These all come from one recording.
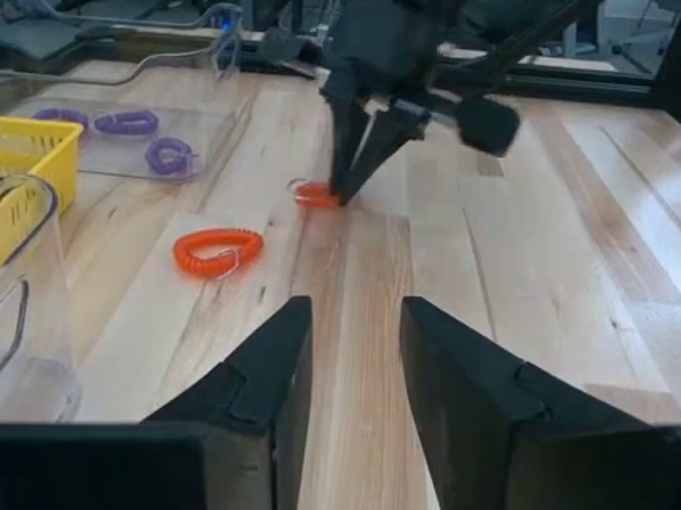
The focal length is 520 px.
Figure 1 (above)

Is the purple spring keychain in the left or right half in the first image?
Left
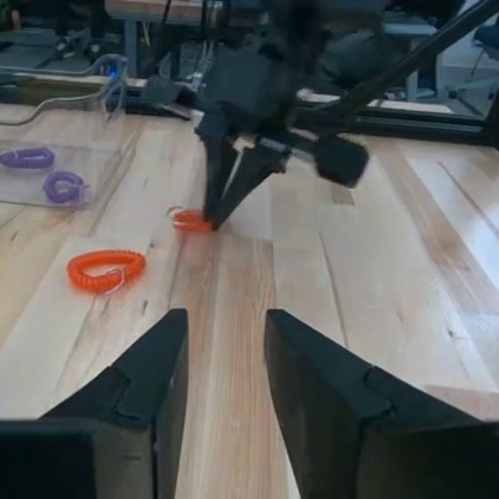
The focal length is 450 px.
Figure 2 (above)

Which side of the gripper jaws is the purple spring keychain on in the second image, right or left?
Left
